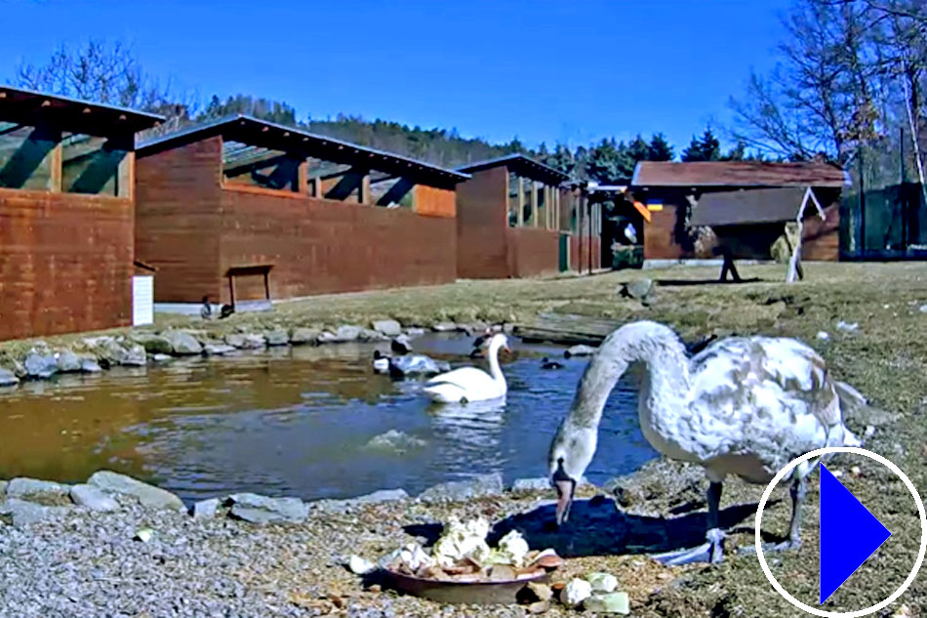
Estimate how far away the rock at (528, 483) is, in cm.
705.5
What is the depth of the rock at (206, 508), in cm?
632.2
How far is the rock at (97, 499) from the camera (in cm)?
659.4
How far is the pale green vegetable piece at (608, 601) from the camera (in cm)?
421.9
